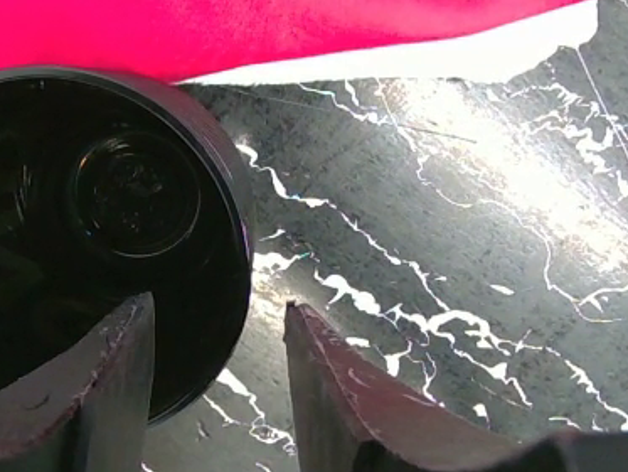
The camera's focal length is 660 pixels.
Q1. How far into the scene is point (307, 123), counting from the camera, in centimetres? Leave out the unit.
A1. 28.4

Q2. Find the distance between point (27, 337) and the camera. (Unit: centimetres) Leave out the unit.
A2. 18.6

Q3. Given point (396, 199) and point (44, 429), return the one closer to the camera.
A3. point (44, 429)

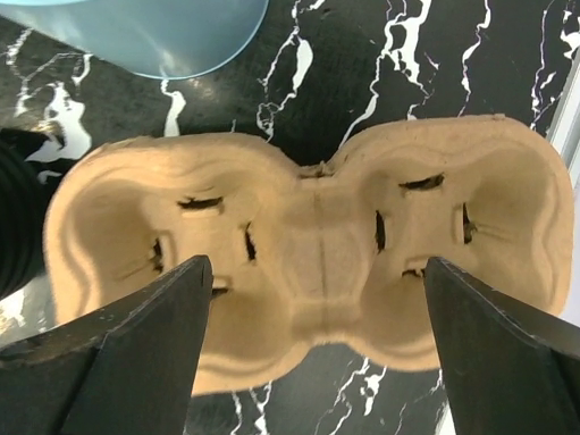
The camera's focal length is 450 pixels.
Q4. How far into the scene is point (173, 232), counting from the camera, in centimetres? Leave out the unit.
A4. 21.9

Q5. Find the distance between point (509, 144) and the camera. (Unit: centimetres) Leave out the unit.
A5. 17.9

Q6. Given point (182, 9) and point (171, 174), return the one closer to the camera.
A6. point (182, 9)

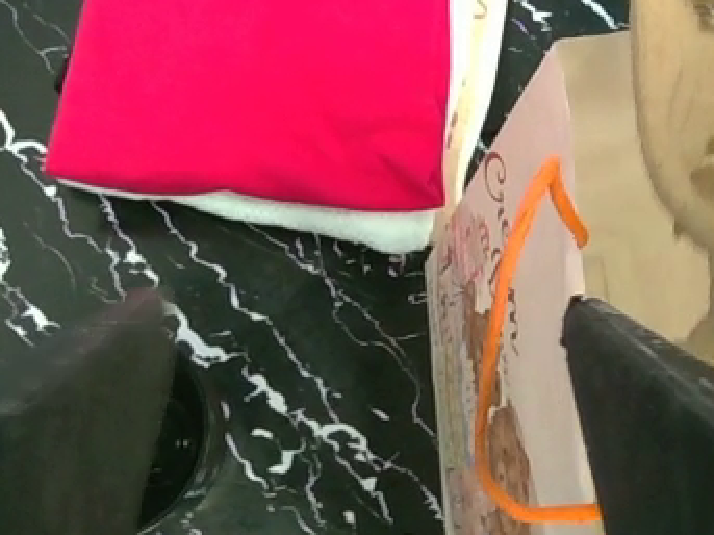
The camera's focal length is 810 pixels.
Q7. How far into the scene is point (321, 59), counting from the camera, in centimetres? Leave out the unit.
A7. 47.2

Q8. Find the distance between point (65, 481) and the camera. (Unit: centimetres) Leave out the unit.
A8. 10.2

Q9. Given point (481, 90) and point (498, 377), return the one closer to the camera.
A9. point (498, 377)

